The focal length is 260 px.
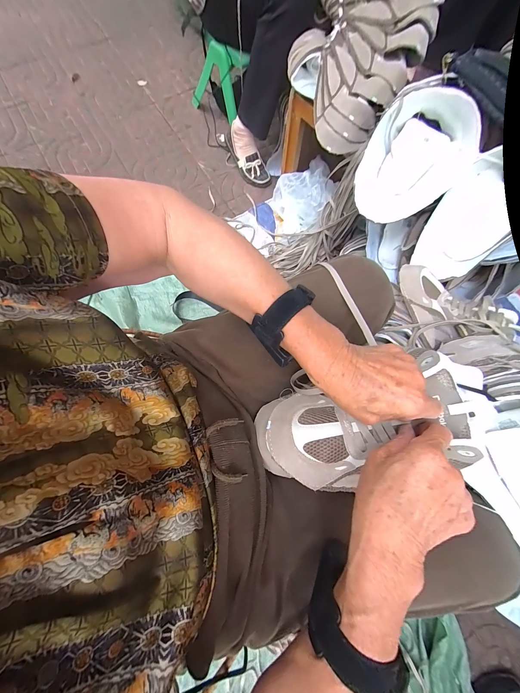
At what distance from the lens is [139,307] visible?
818 millimetres

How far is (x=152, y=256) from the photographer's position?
0.23 m

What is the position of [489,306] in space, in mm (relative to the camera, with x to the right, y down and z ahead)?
(412, -72, 466)

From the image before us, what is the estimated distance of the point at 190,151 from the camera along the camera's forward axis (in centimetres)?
101.7

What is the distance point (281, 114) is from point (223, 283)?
928 mm

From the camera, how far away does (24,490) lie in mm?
140

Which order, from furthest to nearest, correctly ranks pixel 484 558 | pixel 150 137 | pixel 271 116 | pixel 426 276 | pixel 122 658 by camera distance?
pixel 150 137
pixel 271 116
pixel 426 276
pixel 484 558
pixel 122 658

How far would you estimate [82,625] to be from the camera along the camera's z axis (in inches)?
5.56

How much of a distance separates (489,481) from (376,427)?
18.5cm

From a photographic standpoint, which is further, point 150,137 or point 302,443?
point 150,137

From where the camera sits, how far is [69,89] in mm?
1073

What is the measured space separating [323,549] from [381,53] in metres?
0.94

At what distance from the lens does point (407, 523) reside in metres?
0.20

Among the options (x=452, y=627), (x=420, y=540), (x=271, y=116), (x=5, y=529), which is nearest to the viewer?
(x=5, y=529)

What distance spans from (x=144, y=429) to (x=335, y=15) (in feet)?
3.10

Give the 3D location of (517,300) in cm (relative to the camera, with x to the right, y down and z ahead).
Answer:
(87.8, -15.8, 88.5)

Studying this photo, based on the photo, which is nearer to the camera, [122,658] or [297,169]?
[122,658]

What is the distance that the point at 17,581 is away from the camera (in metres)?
0.13

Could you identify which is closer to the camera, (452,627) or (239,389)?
(239,389)

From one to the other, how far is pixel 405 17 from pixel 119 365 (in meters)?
0.86

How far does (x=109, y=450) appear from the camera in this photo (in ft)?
0.61

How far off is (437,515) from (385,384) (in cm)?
10.3

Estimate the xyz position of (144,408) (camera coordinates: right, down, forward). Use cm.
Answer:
(-10.3, 5.5, 23.1)
